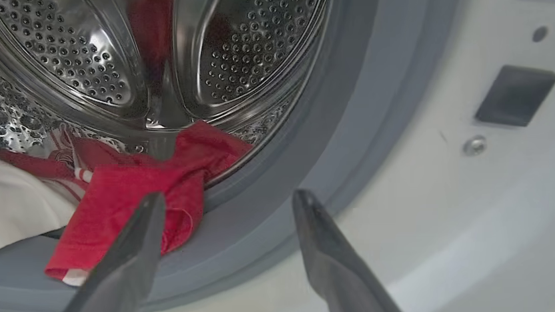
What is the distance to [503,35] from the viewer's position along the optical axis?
12.3 centimetres

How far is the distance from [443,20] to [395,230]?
3.86 inches

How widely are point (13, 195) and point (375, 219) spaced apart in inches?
9.07

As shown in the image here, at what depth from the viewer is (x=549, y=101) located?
0.132 metres

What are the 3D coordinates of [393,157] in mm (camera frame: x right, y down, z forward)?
(51, 1, 155)

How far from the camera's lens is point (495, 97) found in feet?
0.445

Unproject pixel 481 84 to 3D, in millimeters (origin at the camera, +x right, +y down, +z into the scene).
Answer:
(76, -27, 134)

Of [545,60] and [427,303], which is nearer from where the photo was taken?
[545,60]

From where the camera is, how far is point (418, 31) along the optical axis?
0.121m

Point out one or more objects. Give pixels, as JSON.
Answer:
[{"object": "grey seal", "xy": [264, 202]}, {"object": "red garment", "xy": [124, 210]}]

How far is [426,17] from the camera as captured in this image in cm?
11.9

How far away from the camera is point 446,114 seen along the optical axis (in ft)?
0.469

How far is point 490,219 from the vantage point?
0.165 meters

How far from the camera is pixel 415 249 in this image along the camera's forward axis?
0.585 feet

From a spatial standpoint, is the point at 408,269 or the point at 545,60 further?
the point at 408,269

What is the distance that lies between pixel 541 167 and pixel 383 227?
0.222ft

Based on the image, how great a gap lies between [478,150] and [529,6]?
0.056m
